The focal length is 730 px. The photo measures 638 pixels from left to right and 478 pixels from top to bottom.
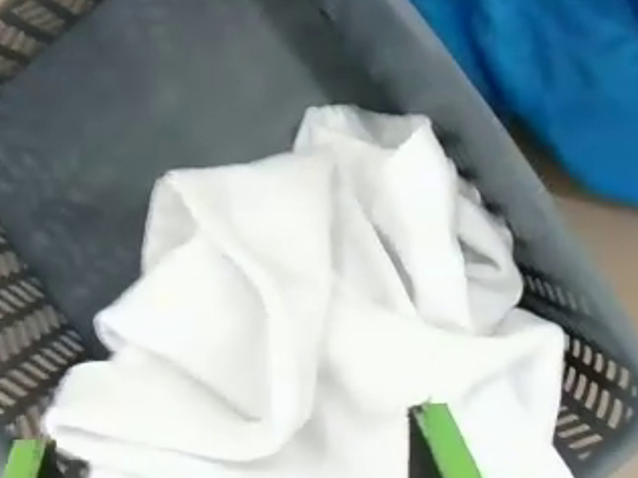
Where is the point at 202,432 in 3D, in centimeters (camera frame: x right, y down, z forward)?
(-3.8, 6.5, 23.8)

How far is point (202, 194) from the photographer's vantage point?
27.6cm

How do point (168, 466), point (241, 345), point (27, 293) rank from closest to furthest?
point (168, 466) < point (241, 345) < point (27, 293)

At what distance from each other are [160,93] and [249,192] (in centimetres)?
11.6

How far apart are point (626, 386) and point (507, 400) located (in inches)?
2.16

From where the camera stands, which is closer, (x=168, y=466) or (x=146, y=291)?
(x=168, y=466)

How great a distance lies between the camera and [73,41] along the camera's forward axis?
0.35 meters

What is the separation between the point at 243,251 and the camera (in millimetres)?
257

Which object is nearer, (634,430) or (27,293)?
(634,430)

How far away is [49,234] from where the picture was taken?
0.36 meters

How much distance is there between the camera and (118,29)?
1.160 feet

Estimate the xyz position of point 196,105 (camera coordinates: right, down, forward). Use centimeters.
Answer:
(-6.1, -6.7, 35.9)

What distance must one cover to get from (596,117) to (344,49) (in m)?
0.13

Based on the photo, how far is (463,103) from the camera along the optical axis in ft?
0.79

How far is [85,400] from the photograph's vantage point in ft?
0.78

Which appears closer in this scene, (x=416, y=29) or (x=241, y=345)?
(x=416, y=29)

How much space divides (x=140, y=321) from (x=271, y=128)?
0.14m

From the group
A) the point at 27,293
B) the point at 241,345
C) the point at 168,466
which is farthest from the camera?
the point at 27,293

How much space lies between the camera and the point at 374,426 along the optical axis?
0.25 metres

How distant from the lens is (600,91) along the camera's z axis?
0.980 feet

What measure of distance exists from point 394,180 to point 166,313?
95 mm

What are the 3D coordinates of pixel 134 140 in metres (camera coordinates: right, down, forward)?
(-0.093, -0.050, 0.361)

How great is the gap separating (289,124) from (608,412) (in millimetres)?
202
